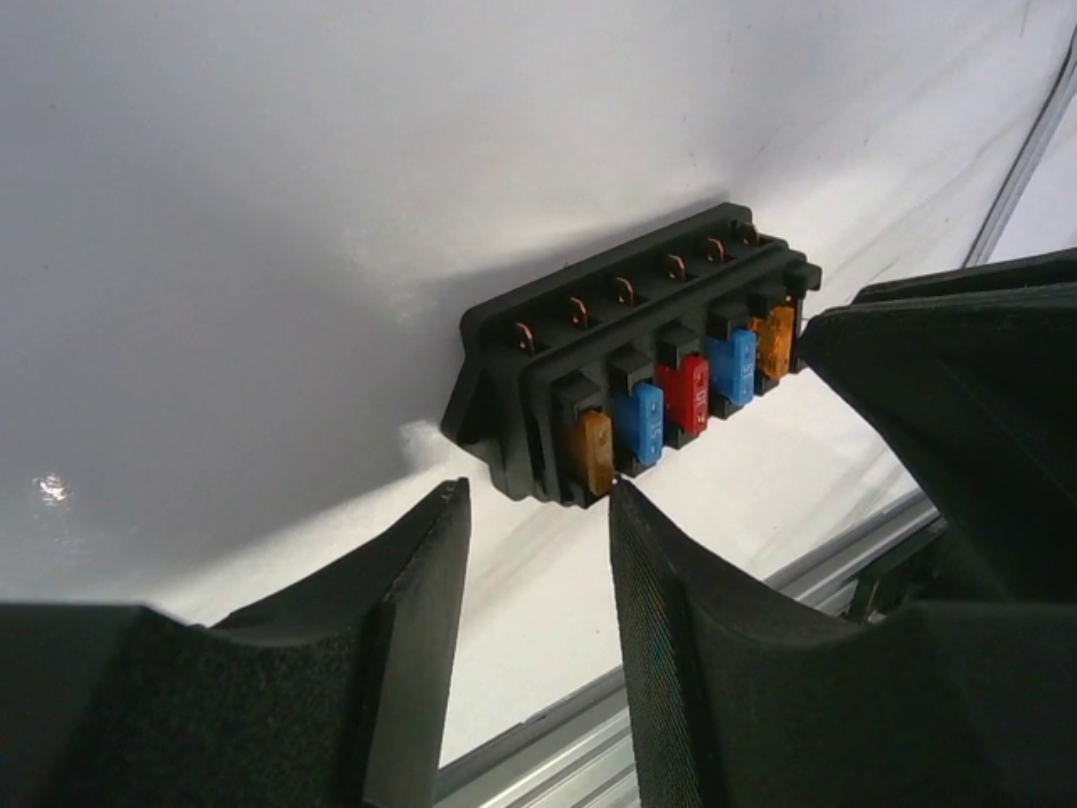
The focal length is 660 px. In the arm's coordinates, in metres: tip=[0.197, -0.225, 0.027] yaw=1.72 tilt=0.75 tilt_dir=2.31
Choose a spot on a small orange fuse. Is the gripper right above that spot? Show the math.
Small orange fuse: pixel (776, 329)
Going straight down, the gripper lands at: (476, 459)
Gap right in the image ≈ 0.075 m
Gap up in the image ≈ 0.024 m
Image right, in the arm's axes = (cos(yaw), sin(yaw)) = (cos(1.72), sin(1.72)) = (-0.149, 0.989)
Image up, in the arm's axes = (-sin(yaw), cos(yaw)) = (-0.989, -0.149)
Move = gap right · image right + gap up · image up = 0.075 · (-0.149, 0.989) + 0.024 · (-0.989, -0.149) = (-0.035, 0.071) m
Target = tip + move = (0.197, -0.225) + (-0.035, 0.071) = (0.162, -0.154) m
Distance to move = √((-0.035)² + 0.071²) = 0.079 m
Lined up (within 0.02 m)? 0.079 ≥ 0.02, so no
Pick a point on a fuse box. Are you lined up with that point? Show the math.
Fuse box: pixel (603, 362)
Going straight down, the gripper lands at: (476, 459)
Gap right in the image ≈ 0.023 m
Gap up in the image ≈ 0.026 m
Image right, in the arm's axes = (cos(yaw), sin(yaw)) = (cos(1.72), sin(1.72)) = (-0.149, 0.989)
Image up, in the arm's axes = (-sin(yaw), cos(yaw)) = (-0.989, -0.149)
Move = gap right · image right + gap up · image up = 0.023 · (-0.149, 0.989) + 0.026 · (-0.989, -0.149) = (-0.029, 0.019) m
Target = tip + move = (0.197, -0.225) + (-0.029, 0.019) = (0.168, -0.206) m
Distance to move = √((-0.029)² + 0.019²) = 0.035 m
Lined up (within 0.02 m)? 0.035 ≥ 0.02, so no
